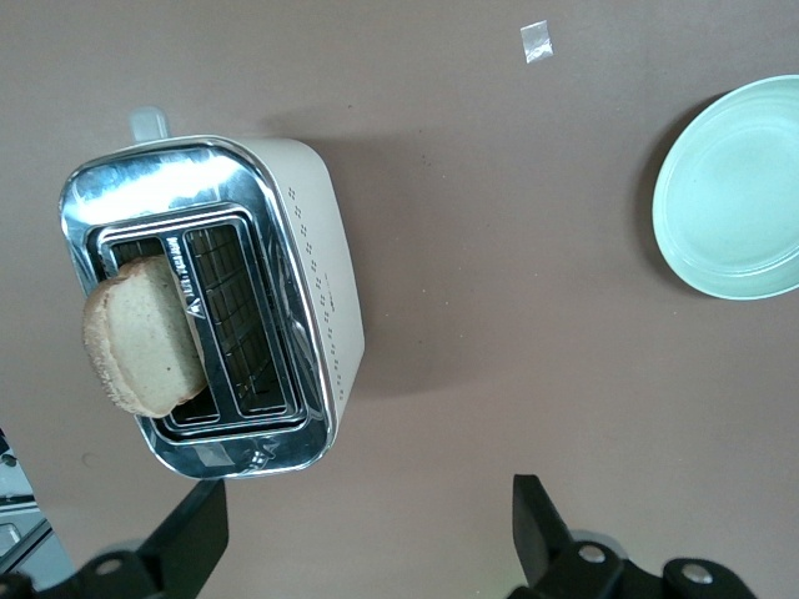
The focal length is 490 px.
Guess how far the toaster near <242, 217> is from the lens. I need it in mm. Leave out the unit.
304
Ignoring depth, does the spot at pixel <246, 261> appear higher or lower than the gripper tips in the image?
higher
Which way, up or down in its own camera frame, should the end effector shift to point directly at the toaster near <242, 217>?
up
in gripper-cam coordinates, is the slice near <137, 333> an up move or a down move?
up
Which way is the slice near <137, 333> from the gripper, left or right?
left
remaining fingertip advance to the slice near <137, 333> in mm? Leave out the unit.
150
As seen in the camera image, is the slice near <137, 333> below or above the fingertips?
above
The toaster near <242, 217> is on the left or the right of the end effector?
left
